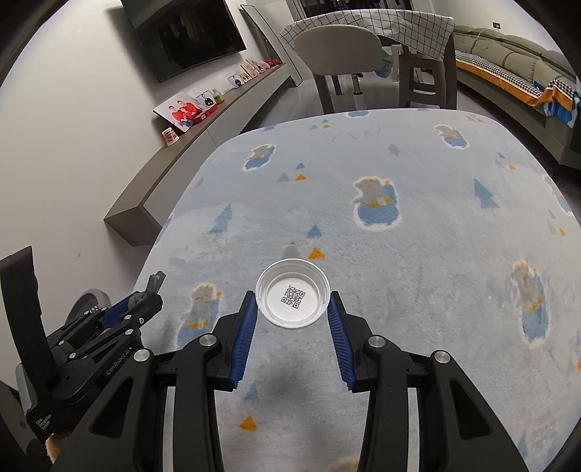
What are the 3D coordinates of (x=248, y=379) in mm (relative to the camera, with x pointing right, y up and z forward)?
(-37, -112, 163)

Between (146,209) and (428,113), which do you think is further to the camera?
(146,209)

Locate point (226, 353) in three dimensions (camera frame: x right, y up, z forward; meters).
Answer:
(-0.025, -0.039, 0.074)

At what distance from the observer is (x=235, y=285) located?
226mm

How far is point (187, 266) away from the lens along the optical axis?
10.44 inches

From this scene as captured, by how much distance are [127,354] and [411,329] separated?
8.08 inches

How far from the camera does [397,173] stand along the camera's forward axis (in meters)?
0.254

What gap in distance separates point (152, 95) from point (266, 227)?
124.2cm

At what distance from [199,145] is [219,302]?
89.4cm

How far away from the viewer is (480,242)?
0.165 meters

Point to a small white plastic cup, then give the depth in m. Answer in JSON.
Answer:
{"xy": [280, 278], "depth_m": 0.132}

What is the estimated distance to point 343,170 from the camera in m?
0.285

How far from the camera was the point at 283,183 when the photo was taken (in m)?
0.305

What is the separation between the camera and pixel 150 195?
635mm

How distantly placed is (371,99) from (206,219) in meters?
2.064

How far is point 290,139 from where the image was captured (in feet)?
1.266

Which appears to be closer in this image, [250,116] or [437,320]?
[437,320]

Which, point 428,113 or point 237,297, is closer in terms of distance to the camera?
point 237,297
